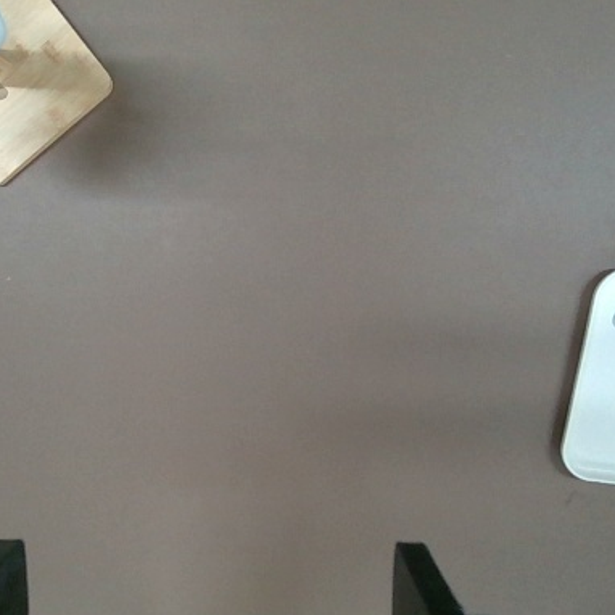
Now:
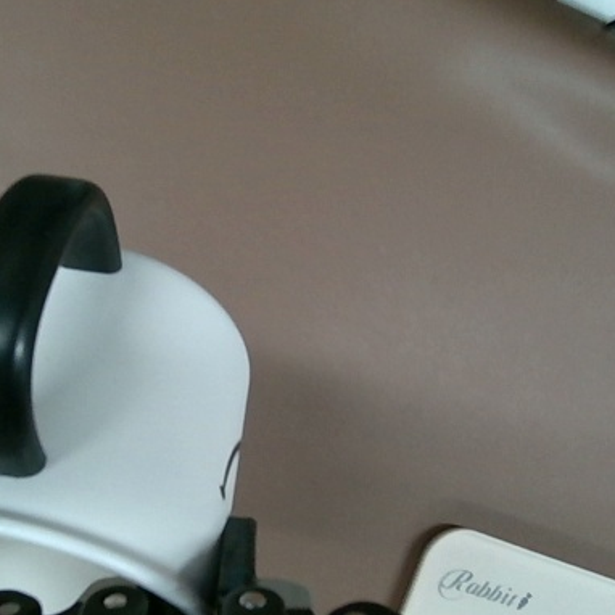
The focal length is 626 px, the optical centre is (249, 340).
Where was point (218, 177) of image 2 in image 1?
[363, 38]
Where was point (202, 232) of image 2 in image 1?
[360, 84]
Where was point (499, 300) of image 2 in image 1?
out of view
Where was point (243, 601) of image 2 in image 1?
on the gripper
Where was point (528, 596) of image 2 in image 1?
out of view
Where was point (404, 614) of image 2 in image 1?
[587, 347]
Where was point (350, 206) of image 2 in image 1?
[473, 29]
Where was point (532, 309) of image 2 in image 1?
out of view
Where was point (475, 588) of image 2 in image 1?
out of view
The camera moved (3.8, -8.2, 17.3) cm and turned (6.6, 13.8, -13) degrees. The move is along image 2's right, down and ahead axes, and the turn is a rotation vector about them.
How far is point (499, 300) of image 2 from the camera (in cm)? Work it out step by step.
Same point in image 1: out of view, so can't triangulate
Estimated depth ~ 50.9 cm
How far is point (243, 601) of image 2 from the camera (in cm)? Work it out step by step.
Same point in image 1: it moves with the camera, so can't triangulate
Estimated depth ~ 11.8 cm
